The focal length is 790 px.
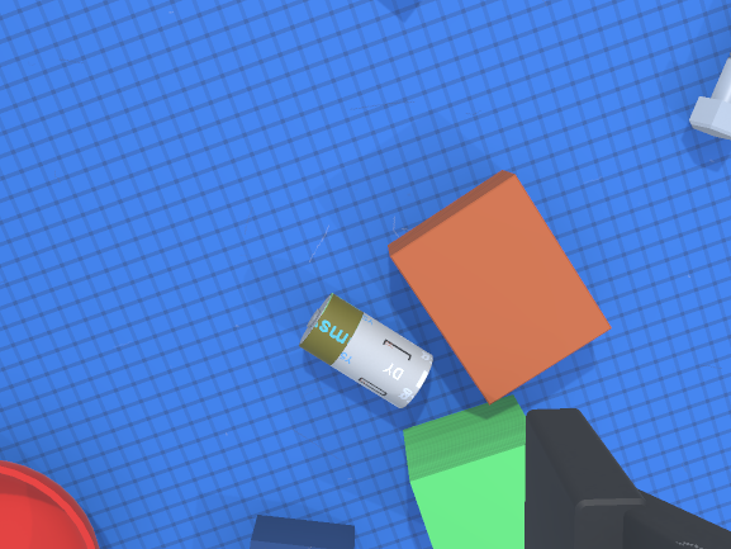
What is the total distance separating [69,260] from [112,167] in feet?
0.14

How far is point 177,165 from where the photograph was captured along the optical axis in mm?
326

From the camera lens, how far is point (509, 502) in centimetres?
30.0

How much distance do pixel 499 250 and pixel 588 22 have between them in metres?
0.10

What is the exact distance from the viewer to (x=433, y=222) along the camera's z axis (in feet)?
1.02

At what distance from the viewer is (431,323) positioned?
0.34 meters

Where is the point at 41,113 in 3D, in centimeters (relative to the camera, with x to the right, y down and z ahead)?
(-13.2, -6.6, 32.2)

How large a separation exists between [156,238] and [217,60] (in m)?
0.08

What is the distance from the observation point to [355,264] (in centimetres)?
33.4

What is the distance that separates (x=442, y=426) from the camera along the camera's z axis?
1.106 feet

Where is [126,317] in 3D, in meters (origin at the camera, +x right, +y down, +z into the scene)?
(-0.102, 0.018, 0.338)

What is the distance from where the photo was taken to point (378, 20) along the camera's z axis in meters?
0.32

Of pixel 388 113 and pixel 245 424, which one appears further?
pixel 245 424

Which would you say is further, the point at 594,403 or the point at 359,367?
the point at 594,403

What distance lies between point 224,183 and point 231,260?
0.107ft

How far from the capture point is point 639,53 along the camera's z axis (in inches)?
12.52
